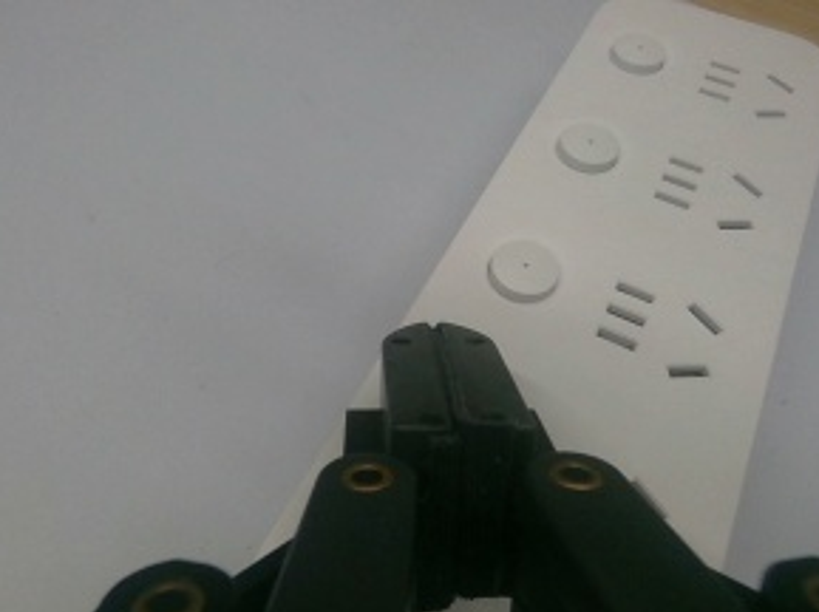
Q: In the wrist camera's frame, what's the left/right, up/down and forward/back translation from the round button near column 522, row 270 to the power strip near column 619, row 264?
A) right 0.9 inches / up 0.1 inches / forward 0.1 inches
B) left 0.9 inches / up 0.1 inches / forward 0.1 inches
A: A)
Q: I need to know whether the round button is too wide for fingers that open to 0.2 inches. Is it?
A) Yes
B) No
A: A)
